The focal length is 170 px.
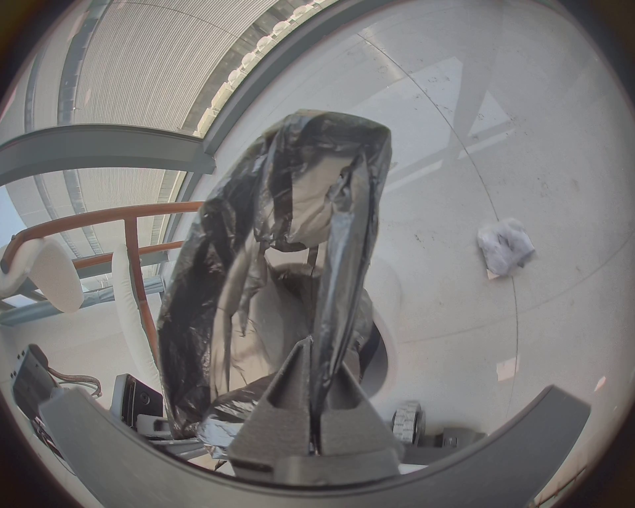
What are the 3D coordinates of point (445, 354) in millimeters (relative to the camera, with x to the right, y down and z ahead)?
(307, 238, 314)

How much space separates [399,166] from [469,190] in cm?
15.6

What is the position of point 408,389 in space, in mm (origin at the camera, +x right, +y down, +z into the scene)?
(257, 377, 366)

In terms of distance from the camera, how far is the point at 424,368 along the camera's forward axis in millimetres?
343

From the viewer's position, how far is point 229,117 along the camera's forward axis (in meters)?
0.599

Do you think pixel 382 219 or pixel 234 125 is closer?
pixel 382 219

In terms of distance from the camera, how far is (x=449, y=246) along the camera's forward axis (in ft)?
0.970

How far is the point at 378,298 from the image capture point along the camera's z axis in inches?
15.25

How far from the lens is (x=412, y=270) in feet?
1.126

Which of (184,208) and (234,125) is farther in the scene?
(234,125)

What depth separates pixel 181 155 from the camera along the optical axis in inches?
23.93

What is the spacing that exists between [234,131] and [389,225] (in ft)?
2.584

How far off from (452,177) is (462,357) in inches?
15.95

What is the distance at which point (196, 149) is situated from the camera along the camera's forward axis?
684 mm

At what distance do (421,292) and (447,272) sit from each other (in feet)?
0.236

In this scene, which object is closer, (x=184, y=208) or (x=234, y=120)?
(x=184, y=208)

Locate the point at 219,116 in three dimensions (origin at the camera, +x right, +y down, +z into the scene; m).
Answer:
(-0.491, -0.694, 0.644)

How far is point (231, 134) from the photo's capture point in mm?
655

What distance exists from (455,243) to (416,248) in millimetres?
81

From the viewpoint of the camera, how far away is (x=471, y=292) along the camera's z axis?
278mm

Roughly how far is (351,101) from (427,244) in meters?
0.399
